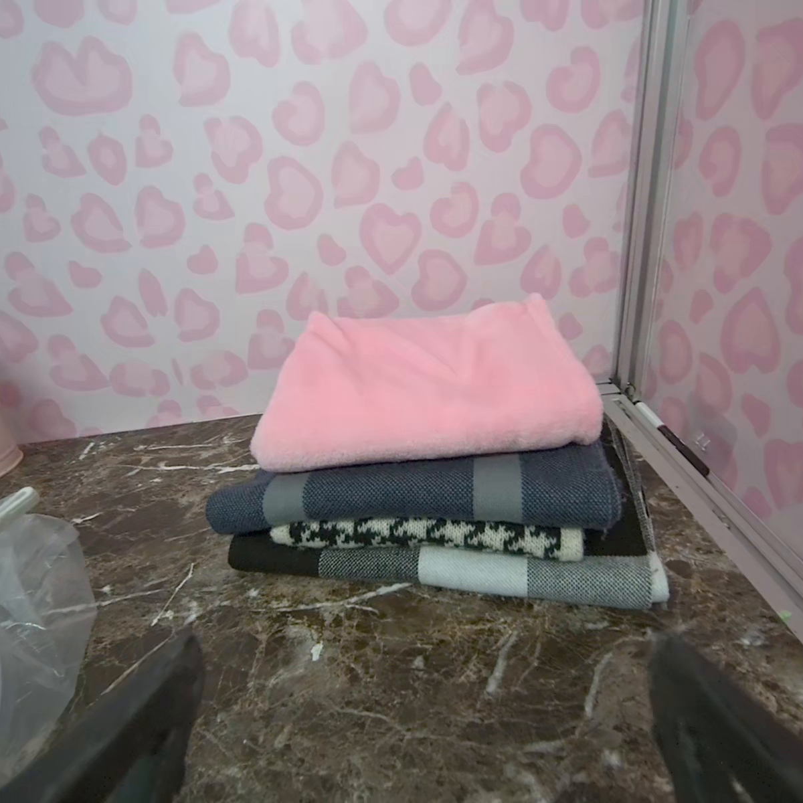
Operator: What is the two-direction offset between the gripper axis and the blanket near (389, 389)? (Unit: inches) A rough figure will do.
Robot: left 1 inch, down 2 inches
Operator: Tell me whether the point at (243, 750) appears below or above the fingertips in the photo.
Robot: below
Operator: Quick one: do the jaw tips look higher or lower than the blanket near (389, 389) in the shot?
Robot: lower
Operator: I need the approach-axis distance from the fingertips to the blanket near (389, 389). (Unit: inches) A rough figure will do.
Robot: 9 inches
